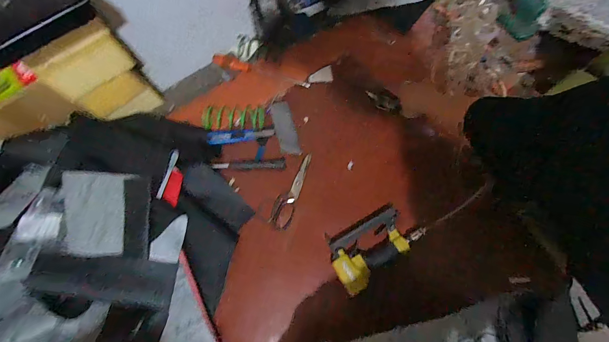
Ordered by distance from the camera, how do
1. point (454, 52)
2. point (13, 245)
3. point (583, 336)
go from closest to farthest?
point (583, 336) < point (13, 245) < point (454, 52)

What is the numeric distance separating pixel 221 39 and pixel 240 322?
2.265 feet

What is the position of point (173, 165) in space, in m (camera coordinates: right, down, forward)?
(-0.294, -0.012, 0.648)

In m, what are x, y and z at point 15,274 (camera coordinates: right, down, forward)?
(-0.548, 0.196, 0.548)

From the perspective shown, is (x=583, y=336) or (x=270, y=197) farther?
(x=270, y=197)

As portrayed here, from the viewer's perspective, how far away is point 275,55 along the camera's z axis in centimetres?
82.6

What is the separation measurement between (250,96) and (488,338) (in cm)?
66.8

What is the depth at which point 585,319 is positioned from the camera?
242 millimetres

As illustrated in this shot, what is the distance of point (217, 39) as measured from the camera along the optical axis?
2.496 ft

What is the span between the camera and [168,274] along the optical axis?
0.59 meters

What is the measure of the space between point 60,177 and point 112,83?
0.802 feet

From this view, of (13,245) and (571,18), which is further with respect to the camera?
(571,18)

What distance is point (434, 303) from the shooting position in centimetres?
54.5

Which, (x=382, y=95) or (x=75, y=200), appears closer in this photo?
(x=75, y=200)

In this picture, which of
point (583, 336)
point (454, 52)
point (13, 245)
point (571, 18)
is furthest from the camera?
point (571, 18)

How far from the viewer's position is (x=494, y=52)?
2.848 ft

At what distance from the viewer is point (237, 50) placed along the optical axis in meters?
0.79

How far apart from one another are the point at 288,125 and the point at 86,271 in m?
0.52

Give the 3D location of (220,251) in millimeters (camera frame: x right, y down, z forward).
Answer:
(-185, 177, 637)

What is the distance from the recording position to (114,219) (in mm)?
602

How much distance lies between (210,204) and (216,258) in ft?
0.39

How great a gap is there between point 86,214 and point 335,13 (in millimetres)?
833

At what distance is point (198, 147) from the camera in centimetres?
67.6
